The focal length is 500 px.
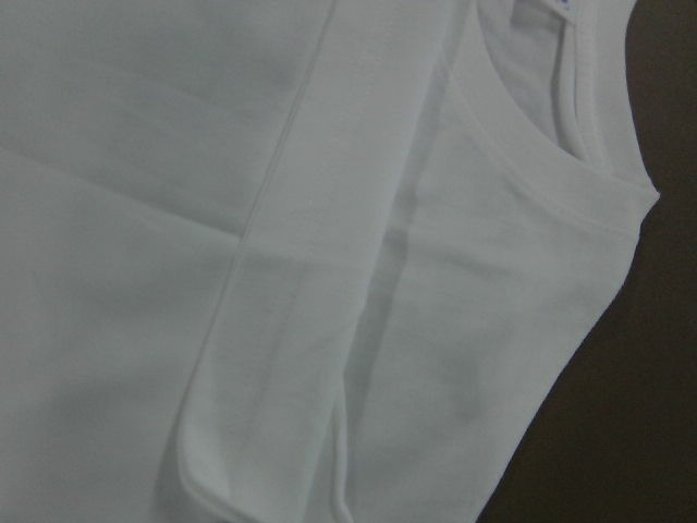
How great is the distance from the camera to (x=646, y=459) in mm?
198

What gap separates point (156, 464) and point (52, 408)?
3.8 cm

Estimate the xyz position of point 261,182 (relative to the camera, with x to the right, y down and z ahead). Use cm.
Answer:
(-3.2, -2.8, 18.4)

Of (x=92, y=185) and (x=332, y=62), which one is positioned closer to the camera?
(x=92, y=185)

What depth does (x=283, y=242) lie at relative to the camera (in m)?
0.182

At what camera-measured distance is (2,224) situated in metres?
0.166

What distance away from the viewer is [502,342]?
193mm

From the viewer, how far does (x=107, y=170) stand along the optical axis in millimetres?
175

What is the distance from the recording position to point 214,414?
0.169 meters

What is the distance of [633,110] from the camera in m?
0.221

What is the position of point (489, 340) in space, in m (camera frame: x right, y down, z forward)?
(0.053, 0.031, 0.193)

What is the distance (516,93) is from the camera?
212 mm

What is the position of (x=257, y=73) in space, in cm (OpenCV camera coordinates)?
(-3.5, -7.1, 19.1)

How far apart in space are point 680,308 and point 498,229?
87mm

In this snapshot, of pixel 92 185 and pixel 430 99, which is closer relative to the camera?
pixel 92 185

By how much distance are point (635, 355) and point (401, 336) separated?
0.099 m

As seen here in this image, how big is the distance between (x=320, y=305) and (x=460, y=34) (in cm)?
12.8

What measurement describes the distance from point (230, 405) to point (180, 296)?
4.1 cm

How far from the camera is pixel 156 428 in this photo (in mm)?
166

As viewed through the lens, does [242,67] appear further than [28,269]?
Yes

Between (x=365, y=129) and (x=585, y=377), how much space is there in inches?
5.13
